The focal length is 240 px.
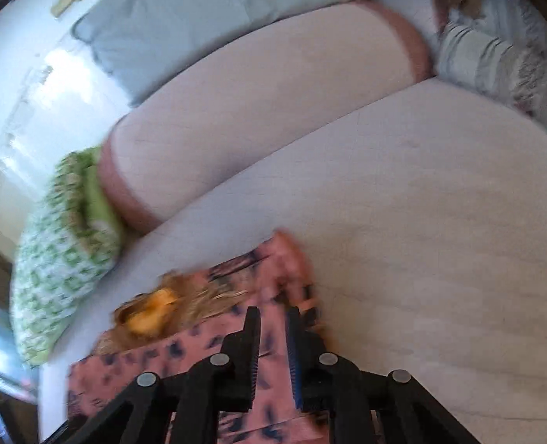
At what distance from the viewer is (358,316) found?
17.4cm

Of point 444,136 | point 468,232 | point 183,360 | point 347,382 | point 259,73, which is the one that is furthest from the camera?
point 259,73

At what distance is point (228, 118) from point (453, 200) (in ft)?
1.192

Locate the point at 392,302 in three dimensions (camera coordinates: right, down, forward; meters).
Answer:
(0.097, 0.062, 0.168)

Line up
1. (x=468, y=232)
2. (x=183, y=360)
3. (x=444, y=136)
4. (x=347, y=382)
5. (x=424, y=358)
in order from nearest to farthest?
1. (x=347, y=382)
2. (x=424, y=358)
3. (x=468, y=232)
4. (x=183, y=360)
5. (x=444, y=136)

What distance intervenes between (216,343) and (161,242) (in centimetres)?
26.4

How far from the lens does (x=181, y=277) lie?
26.8 cm

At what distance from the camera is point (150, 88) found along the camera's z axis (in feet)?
1.417

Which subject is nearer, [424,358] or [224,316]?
[424,358]

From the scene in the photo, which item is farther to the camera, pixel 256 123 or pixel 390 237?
pixel 256 123

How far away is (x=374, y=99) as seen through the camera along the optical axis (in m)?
0.400

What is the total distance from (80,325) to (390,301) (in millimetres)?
567

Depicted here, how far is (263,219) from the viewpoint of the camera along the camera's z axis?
0.992ft

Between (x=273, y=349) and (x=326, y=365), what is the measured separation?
0.095 meters

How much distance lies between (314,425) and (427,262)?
0.156 m

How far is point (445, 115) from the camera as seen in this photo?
0.908ft

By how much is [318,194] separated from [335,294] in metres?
0.132

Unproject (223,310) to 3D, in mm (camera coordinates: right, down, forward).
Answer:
(-48, 85, 216)

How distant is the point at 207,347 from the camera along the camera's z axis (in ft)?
0.625

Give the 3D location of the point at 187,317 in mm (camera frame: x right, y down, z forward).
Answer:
(-92, 100, 230)

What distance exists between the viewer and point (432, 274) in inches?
6.51

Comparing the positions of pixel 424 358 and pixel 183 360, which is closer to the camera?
pixel 424 358

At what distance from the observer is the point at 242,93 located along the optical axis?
380mm
